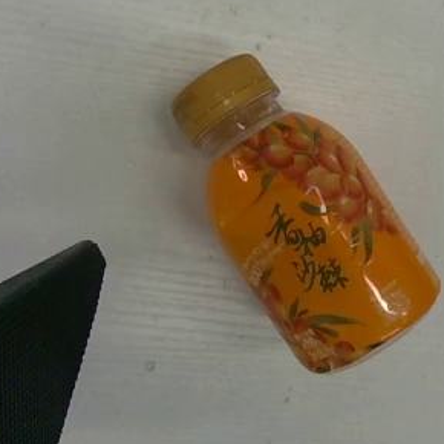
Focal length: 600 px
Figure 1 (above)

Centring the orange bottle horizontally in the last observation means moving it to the left.
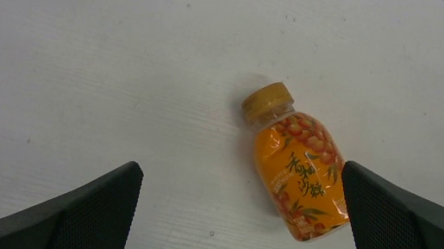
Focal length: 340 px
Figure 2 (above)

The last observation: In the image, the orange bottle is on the right.
